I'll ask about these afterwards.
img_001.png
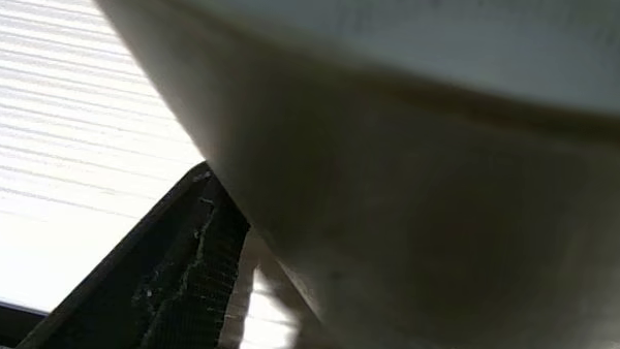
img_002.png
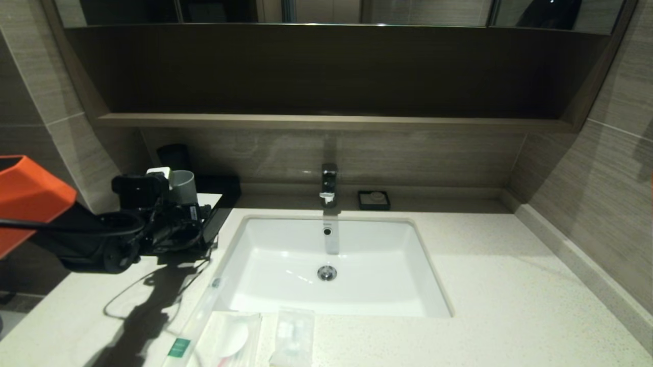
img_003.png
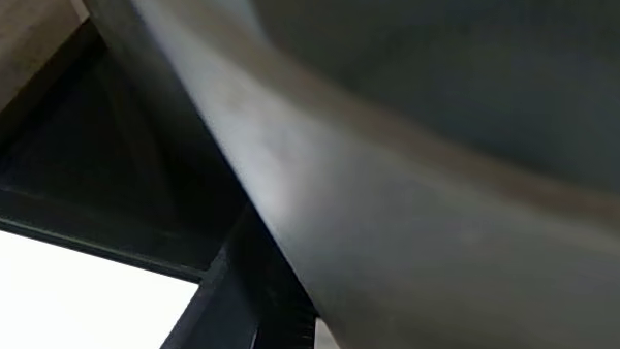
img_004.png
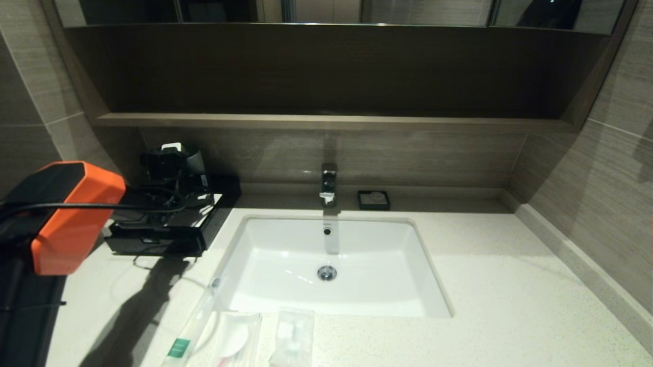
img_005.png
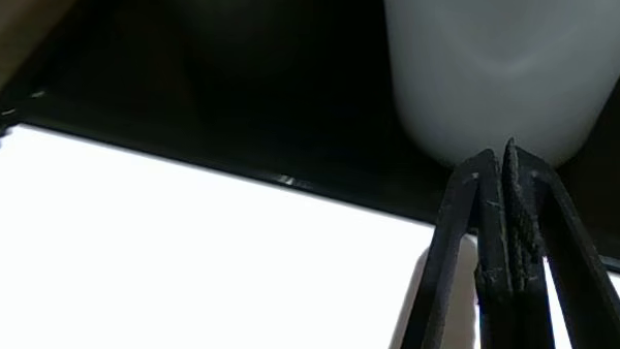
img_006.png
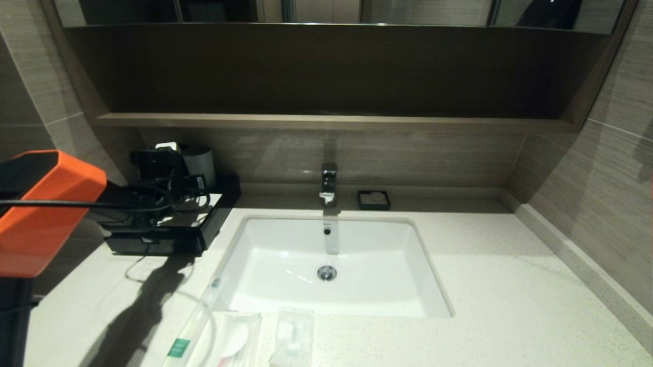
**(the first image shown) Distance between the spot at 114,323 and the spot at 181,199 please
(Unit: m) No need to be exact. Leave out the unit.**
0.03

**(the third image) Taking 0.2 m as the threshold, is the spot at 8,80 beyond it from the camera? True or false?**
true

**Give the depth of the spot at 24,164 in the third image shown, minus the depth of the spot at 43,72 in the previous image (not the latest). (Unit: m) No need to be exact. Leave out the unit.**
-0.03

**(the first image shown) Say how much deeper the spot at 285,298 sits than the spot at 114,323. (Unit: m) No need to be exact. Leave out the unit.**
0.04

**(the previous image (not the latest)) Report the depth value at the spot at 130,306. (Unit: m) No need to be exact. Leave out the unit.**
0.17

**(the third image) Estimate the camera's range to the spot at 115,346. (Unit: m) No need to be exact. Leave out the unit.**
0.15

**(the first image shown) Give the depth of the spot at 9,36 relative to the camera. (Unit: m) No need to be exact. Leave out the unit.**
0.18

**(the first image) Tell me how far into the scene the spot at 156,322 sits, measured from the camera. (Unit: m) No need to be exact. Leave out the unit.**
0.10

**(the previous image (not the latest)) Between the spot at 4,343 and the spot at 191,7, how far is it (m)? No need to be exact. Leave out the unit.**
0.09

